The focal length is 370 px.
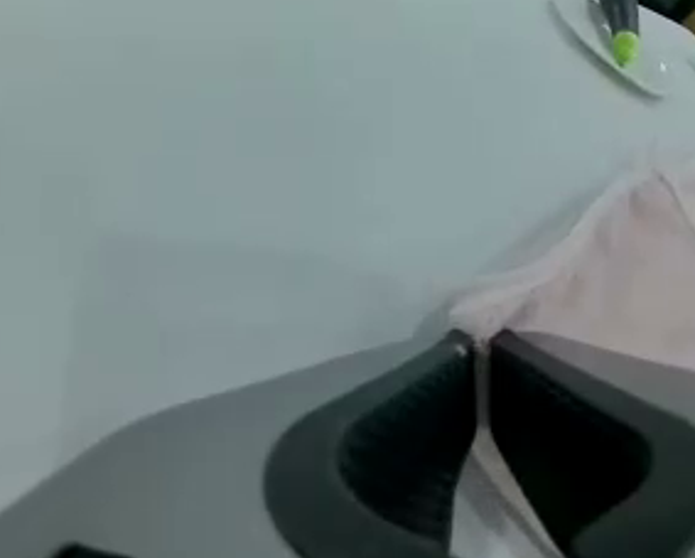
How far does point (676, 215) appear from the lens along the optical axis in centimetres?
15.2

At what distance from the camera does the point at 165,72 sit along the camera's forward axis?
0.13m

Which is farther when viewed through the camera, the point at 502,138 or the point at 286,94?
the point at 502,138

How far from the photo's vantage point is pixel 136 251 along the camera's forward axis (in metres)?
0.11

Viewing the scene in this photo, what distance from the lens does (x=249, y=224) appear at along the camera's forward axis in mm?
120

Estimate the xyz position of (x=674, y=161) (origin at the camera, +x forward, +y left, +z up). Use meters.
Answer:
(0.192, -0.236, 0.072)

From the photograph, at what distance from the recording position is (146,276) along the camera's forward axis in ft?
0.36

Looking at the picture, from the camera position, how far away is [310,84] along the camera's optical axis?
0.14 m

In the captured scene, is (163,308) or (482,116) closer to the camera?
(163,308)

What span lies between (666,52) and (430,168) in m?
0.46

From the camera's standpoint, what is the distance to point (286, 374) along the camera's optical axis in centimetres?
12.5

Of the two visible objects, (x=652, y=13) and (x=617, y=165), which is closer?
(x=617, y=165)

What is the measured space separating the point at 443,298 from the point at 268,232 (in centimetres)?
6.3

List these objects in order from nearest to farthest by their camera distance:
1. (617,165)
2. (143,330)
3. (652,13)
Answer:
(143,330)
(617,165)
(652,13)

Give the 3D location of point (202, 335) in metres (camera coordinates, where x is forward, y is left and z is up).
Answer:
(0.107, 0.039, -0.016)

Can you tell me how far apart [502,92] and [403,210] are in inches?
4.14

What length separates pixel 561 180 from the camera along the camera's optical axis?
0.16m

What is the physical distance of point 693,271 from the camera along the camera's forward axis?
0.14 meters

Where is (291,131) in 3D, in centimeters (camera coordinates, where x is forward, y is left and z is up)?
(13.4, 2.3, 5.3)

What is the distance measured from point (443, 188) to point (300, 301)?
0.230 ft

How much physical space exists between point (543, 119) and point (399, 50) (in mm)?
92

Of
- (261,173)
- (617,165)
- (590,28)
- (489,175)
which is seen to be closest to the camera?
(261,173)

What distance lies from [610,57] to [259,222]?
31.9 cm
